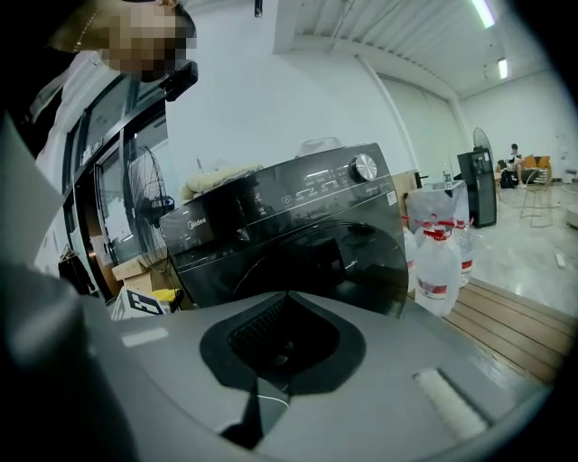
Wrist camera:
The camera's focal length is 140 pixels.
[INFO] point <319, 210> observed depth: 27 centimetres.
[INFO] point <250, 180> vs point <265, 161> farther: Point <265, 161>.
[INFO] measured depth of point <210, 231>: 25 centimetres.
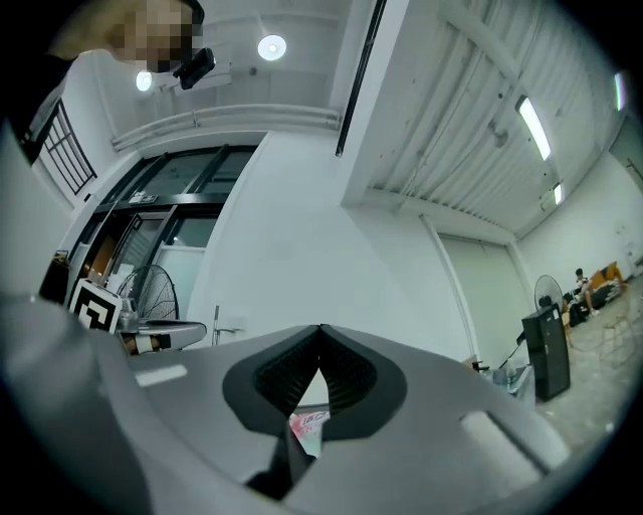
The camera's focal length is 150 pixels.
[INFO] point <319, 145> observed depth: 238 centimetres.
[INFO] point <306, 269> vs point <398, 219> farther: Point <398, 219>.
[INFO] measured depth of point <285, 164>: 182 centimetres.
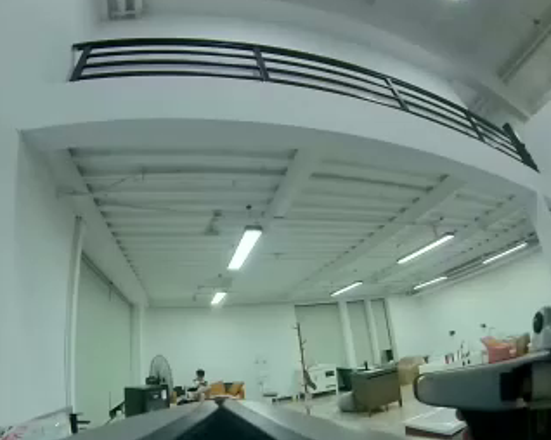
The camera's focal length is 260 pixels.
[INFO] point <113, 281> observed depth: 346 centimetres.
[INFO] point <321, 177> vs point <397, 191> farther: Point <397, 191>.
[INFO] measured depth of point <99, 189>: 210 centimetres.
